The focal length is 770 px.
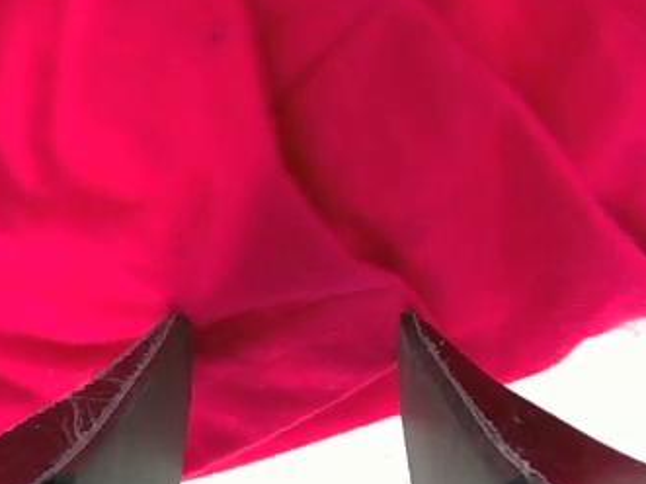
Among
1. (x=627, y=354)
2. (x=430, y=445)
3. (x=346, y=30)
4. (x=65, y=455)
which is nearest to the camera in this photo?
(x=65, y=455)

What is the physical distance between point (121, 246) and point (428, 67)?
65 millimetres

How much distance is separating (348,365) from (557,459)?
74 millimetres

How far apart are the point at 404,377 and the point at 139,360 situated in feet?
0.156

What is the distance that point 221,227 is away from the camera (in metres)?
0.141

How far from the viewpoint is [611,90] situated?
131mm

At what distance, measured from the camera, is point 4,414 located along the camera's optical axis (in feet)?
0.507

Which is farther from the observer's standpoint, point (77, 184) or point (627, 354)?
point (627, 354)

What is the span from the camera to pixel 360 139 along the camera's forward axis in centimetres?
13.8

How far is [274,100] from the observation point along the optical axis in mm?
136

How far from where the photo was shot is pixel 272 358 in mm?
153

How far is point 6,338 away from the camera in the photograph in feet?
0.498

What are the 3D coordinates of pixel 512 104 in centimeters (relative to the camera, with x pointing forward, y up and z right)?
(13.3, 2.4, 3.3)

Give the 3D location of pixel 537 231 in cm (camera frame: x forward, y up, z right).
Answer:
(14.0, 0.2, 3.9)

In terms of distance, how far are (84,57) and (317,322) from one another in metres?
0.065

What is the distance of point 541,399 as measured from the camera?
6.52 inches

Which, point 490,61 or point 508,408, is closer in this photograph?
point 508,408

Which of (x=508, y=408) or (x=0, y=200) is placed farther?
(x=0, y=200)

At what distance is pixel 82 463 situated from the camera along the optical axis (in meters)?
0.080

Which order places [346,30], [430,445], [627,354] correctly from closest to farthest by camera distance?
[430,445]
[346,30]
[627,354]

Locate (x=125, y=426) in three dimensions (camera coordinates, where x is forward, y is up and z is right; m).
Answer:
(0.093, -0.022, -0.024)

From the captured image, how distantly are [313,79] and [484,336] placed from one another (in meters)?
0.059

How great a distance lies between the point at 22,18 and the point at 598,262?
0.365 feet
